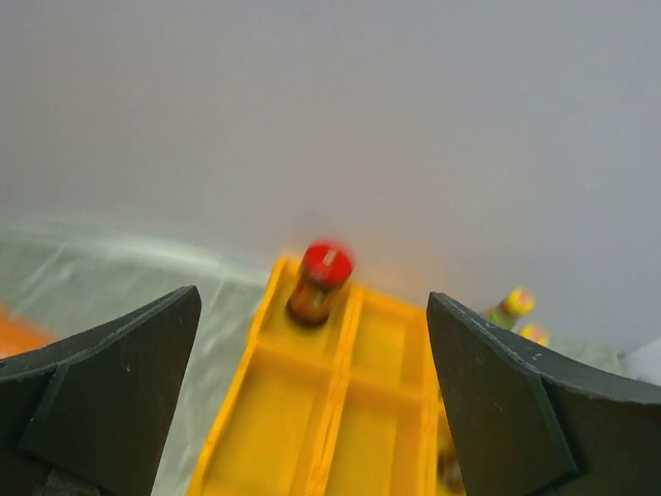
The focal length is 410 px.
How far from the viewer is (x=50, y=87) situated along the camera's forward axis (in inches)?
16.27

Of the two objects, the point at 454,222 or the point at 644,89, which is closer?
the point at 644,89

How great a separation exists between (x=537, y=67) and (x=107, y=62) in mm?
419

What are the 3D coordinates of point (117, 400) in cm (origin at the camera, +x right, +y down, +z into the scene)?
(-4.9, 3.5, 9.3)

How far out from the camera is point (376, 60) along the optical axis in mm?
387

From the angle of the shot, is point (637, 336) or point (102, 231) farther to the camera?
point (637, 336)

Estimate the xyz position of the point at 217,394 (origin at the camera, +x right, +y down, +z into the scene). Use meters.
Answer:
(-0.143, 0.183, 0.514)

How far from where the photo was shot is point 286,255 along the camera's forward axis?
61.7 centimetres

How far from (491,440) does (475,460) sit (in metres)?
0.013

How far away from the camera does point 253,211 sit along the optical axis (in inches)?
21.62

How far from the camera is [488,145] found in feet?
1.493

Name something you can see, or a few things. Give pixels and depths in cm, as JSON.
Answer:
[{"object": "yellow bins", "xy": [333, 403], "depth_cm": 47.0}, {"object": "red-capped jar", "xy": [321, 280], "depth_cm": 50.9}]

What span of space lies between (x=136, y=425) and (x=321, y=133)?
15.53 inches

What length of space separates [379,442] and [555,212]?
1.255 ft

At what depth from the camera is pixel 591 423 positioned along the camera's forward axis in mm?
56

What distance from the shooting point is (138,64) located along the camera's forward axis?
1.296ft

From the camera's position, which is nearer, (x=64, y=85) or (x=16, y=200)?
(x=64, y=85)

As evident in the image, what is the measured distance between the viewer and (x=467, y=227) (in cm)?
55.8
